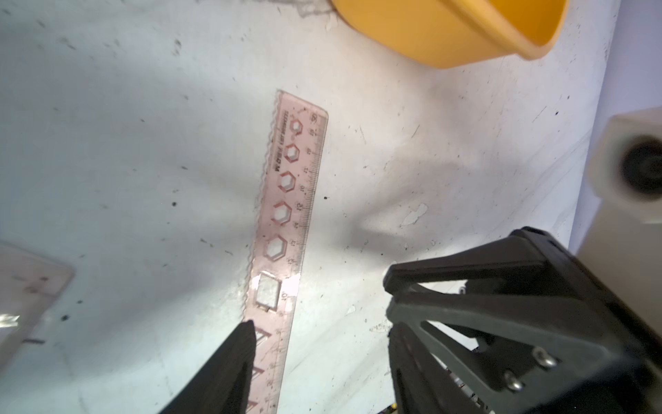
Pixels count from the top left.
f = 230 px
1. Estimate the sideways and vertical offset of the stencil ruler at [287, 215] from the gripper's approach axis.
left: 2.2 cm, up: 2.4 cm
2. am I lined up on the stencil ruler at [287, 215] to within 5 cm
yes
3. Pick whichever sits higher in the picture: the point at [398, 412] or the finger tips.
the finger tips
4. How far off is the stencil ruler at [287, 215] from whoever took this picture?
13.1 cm
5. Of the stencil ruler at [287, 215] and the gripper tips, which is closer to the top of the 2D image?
the stencil ruler at [287, 215]
